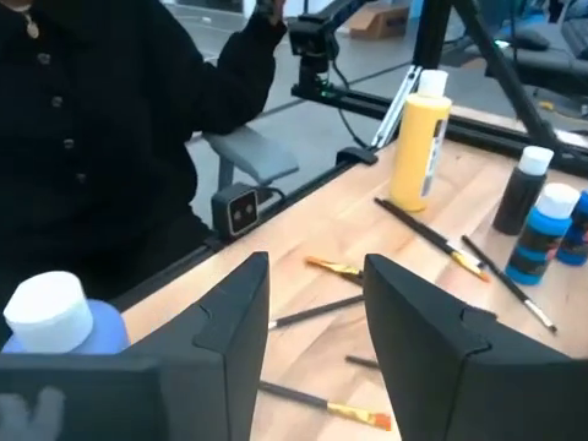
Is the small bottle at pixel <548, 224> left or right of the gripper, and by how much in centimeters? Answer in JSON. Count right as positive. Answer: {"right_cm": 22.5}
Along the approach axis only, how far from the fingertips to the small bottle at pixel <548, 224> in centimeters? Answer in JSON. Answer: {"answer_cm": 23.4}
